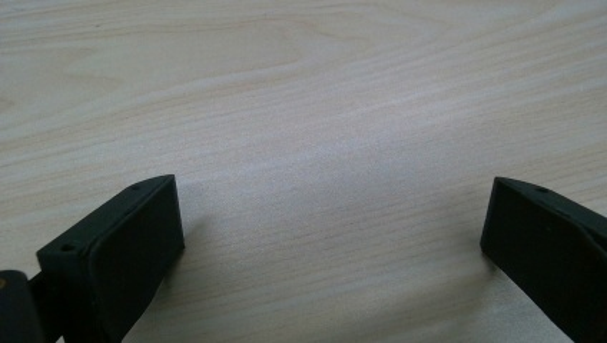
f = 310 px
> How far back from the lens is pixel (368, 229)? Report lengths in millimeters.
About 98 mm.
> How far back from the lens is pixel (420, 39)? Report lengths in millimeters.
About 135 mm.
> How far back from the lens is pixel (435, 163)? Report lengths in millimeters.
About 108 mm.
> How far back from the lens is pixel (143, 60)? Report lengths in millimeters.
About 130 mm.
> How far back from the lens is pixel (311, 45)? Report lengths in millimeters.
About 133 mm.
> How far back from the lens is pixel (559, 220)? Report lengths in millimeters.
About 63 mm.
